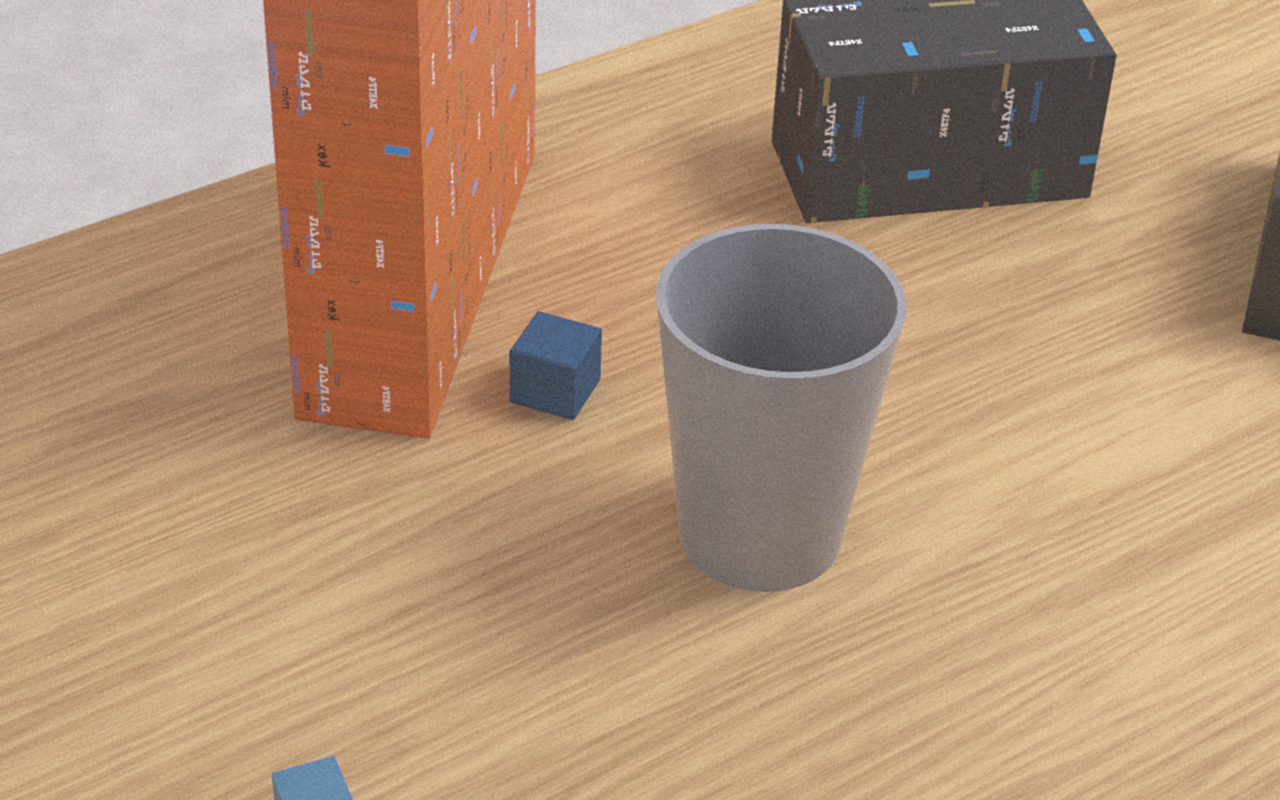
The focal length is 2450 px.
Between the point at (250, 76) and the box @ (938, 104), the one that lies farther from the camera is the point at (250, 76).
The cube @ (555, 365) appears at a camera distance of 36.1 inches.
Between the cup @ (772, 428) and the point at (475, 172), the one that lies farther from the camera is the point at (475, 172).
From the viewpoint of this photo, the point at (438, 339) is 35.8 inches away.
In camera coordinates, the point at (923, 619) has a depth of 33.8 inches.
